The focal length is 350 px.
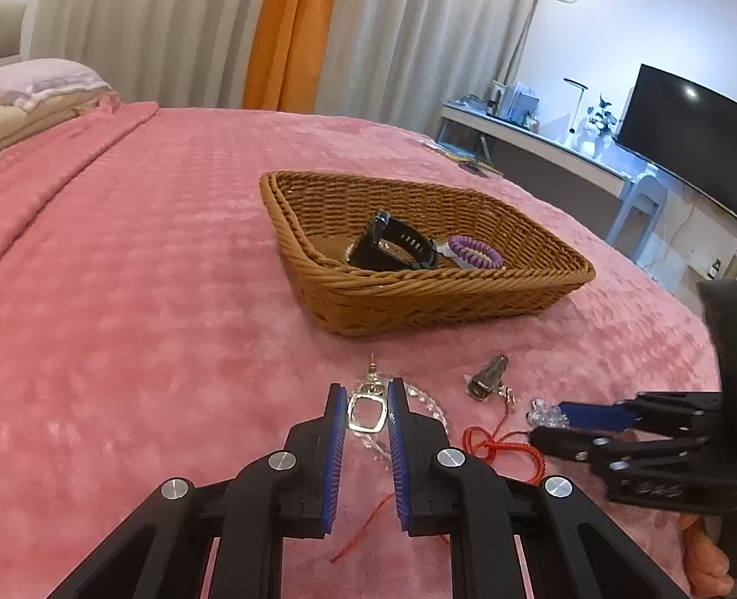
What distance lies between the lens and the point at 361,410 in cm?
18.1

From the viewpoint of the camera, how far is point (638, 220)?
4.563 feet

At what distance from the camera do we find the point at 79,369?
0.479 ft

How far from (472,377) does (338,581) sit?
0.147 metres

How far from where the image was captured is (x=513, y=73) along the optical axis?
200.9 centimetres

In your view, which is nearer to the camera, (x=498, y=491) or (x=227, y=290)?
(x=498, y=491)

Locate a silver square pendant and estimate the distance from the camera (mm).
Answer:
(366, 415), 179 mm

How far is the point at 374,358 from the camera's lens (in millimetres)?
218

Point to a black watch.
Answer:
(394, 249)

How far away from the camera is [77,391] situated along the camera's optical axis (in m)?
0.135

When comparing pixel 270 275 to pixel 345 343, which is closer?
pixel 345 343

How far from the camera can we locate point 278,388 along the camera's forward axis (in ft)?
0.594

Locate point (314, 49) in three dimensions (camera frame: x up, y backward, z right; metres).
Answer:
(1.404, -1.583, -0.303)

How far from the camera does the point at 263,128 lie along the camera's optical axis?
0.827m

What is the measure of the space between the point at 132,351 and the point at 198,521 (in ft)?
0.490

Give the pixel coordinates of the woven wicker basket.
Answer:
(460,303)

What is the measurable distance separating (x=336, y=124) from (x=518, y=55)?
6.148ft

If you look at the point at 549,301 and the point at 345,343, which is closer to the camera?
the point at 345,343

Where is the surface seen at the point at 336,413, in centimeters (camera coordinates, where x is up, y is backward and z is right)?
(-3.4, -10.2, -1.0)

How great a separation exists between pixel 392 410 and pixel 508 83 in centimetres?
272.6
